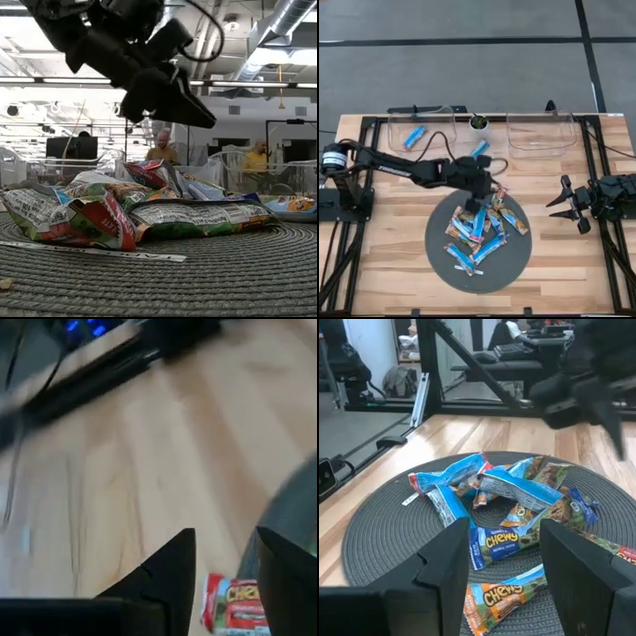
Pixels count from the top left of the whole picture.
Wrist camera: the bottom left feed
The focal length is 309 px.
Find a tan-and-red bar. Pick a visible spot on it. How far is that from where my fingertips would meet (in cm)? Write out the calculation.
Where the fingertips would meet: pixel (227, 542), depth: about 11.0 cm
Tan-and-red bar: pixel (236, 611), depth: about 19.7 cm
Forward = object depth - fingertip depth = 19.7 - 11.0 = 8.7 cm
Right of the fingertips: about 1.4 cm
Down from the fingertips: about 6.0 cm
Distance = sqrt(forward^2 + right^2 + down^2) = sqrt(8.7^2 + 1.4^2 + 6.0^2) = 10.7 cm
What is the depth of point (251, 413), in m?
0.30
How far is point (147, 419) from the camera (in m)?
0.36
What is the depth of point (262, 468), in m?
0.26
